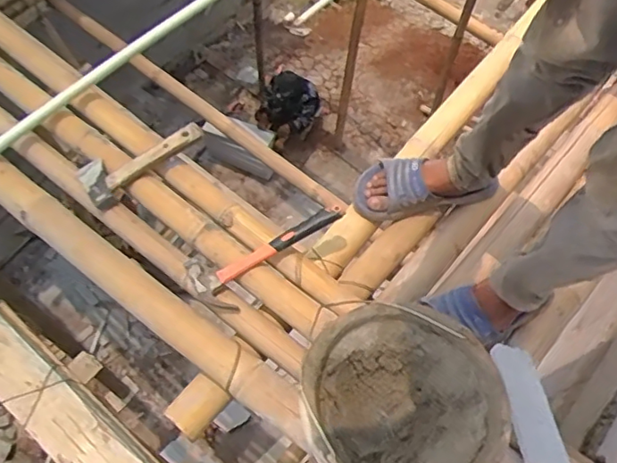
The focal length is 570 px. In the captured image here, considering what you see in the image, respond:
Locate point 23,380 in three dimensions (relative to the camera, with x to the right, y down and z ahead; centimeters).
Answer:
(-50.6, 26.5, 103.1)

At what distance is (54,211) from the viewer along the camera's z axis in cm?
100.4

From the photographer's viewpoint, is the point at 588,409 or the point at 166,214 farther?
the point at 588,409

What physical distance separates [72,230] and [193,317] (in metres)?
0.272

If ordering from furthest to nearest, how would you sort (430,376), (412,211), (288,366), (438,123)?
(438,123) → (412,211) → (288,366) → (430,376)

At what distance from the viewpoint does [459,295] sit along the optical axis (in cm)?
95.2

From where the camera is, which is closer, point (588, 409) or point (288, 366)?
point (288, 366)

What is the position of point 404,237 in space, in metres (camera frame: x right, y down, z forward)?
(0.186, 0.012, 1.105)

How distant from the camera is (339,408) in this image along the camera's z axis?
738 millimetres

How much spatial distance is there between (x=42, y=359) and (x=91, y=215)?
0.920 feet

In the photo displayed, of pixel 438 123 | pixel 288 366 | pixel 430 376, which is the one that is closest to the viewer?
pixel 430 376

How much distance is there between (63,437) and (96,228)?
0.364 metres

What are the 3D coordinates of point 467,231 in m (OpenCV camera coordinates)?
(0.310, 0.000, 1.117)

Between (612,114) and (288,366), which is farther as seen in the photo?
(612,114)

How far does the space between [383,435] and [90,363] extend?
0.623 metres

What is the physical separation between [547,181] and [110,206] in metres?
0.852

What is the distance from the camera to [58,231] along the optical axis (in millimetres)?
982

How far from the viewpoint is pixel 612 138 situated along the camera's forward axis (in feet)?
1.962

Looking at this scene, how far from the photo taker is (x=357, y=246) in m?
1.100

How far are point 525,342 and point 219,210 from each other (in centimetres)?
58.8

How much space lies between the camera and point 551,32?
676 millimetres

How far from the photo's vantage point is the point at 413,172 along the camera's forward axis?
1078 mm

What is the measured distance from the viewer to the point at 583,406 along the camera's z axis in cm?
121.8
